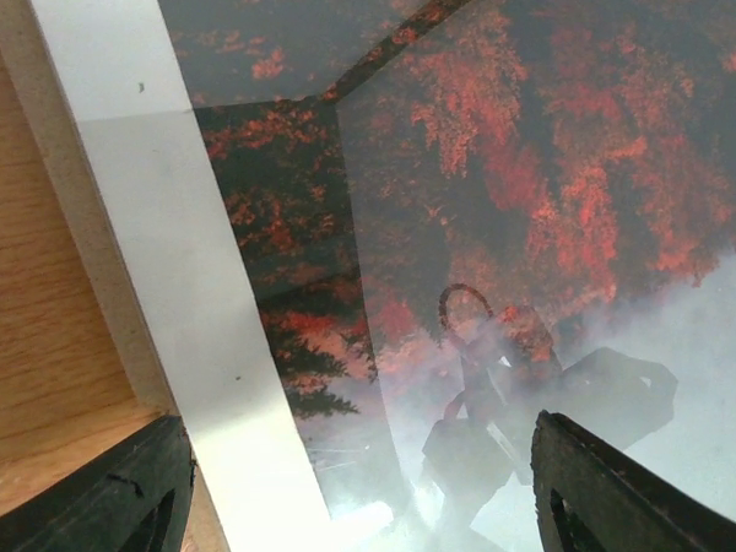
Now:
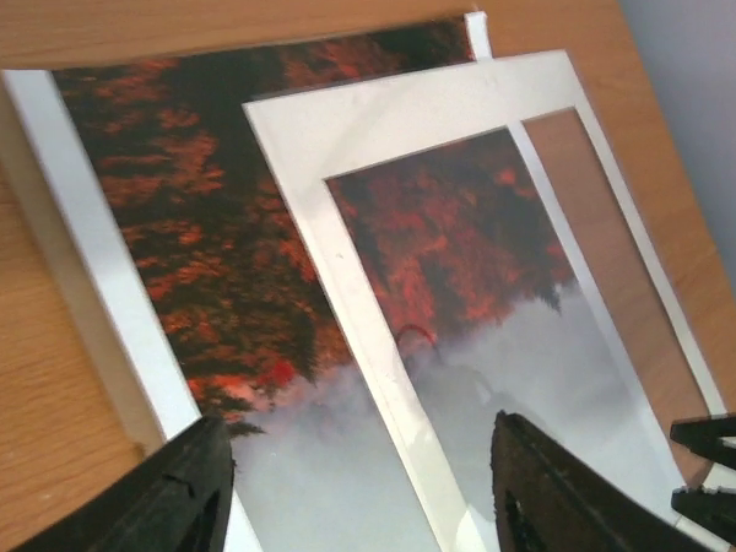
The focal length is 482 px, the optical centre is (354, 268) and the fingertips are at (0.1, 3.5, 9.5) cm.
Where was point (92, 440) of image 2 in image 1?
[80, 396]
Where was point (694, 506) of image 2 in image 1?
out of view
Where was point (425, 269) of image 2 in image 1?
[612, 184]
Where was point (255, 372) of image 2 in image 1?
[352, 313]
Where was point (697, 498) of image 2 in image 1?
out of view
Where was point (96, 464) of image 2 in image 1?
[85, 434]
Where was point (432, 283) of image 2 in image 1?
[619, 208]
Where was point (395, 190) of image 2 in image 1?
[587, 52]
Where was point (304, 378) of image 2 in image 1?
[426, 332]
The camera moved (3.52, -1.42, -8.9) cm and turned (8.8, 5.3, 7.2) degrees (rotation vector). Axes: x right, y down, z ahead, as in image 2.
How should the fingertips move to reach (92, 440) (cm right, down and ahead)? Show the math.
Same point in image 1: (80, 396)
Lens distortion: small
Corrected for the turn = (80, 396) rotated by (-8.8, -5.3, -7.2) degrees = (23, 532)
Disparity in y = 532 - 440 = 92 px
Pixels from centre = 532 - 268 = 264 px
Depth = (focal length * move down - pixels from centre * move ahead) / disparity = (482 * (-1.42) - 264 * (-8.9)) / 92 = (-684.44 - (-2349.6)) / 92 = 1665.16 / 92 = 18.1 cm
Right of the camera = (x - centre x) * depth / focal length = (92 - 354) * 18.1 / 482 = -9.8 cm
Down from the camera = (y - centre y) * depth / focal length = (440 - 268) * 18.1 / 482 = 6.5 cm
Offset = (right, down, depth) - fingertips = (-9.8, 6.5, 18.1) - (0.1, 3.5, 9.5) = (-9.9, 3.0, 8.6) cm
Would closing now pinch that exact spot? no
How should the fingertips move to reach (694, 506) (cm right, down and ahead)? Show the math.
Same point in image 1: out of view, so can't triangulate
Depth by eye: about 23.8 cm
Right of the camera: about 17.1 cm
Down from the camera: about 11.9 cm
Offset = (right, down, depth) - fingertips = (17.1, 11.9, 23.8) - (0.1, 3.5, 9.5) = (17.0, 8.4, 14.3) cm
Would closing now pinch that exact spot? no
